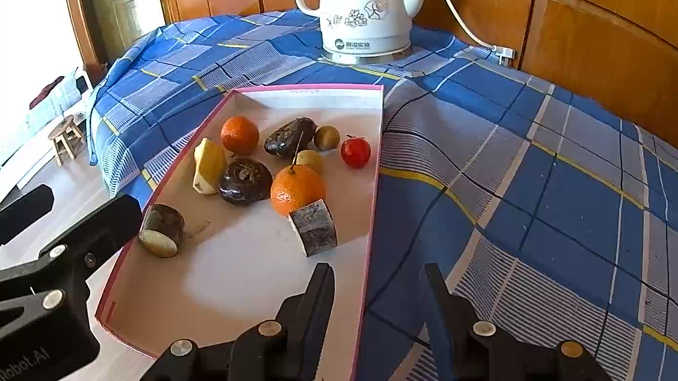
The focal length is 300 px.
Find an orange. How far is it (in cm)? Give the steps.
Location: (299, 186)
Opposite edges: (270, 199), (319, 175)
Size in the image = √((319 - 270)² + (199 - 175)²) = 55 px
True size ≈ 4.0 cm
Distance = focal length · true size / size in the image = 300 · 4.0 / 55 = 21.8 cm
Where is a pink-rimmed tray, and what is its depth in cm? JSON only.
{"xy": [239, 261], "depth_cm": 20.0}
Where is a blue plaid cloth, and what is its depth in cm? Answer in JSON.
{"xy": [554, 215], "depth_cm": 24.1}
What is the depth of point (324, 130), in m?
0.270
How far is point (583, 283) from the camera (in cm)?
19.2
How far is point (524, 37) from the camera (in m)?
0.440
